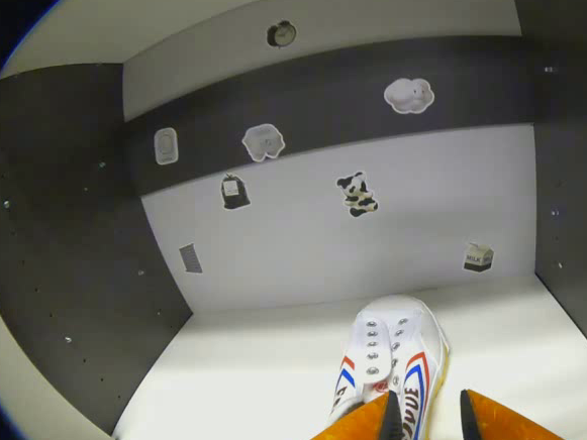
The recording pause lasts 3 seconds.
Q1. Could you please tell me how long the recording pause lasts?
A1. 3 seconds

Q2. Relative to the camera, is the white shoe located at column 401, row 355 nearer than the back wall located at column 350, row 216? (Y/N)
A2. Y

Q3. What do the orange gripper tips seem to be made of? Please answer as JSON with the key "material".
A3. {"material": "plastic"}

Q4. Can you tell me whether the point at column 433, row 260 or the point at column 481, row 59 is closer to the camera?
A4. the point at column 481, row 59

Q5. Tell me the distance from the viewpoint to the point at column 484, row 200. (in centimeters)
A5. roughly 31.4 centimeters

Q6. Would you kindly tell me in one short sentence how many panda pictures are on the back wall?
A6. There is one panda picture on the back wall.

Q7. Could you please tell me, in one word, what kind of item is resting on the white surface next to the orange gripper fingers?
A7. Shoe

